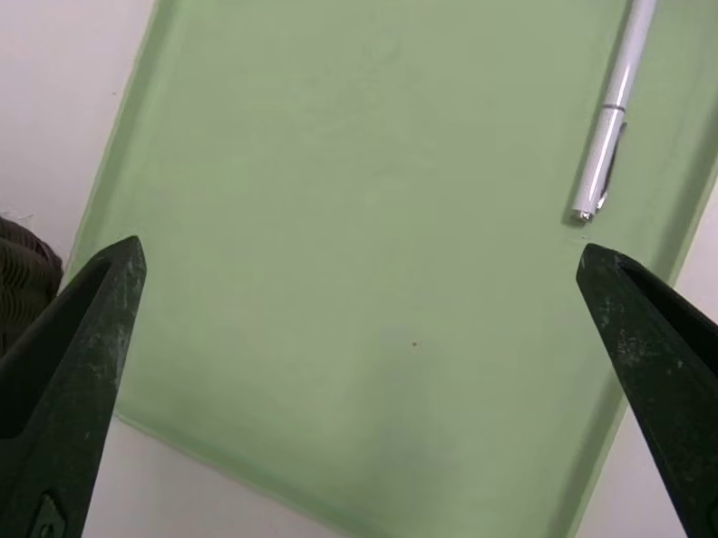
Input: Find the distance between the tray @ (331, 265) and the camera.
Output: 27.2 cm from the camera.
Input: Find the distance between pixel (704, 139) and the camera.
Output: 23.9 cm from the camera.
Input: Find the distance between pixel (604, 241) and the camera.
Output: 24.6 cm from the camera.
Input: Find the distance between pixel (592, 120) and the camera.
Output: 25.0 cm from the camera.
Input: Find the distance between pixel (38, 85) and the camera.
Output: 32.4 cm from the camera.
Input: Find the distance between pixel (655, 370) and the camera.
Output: 9.6 cm from the camera.
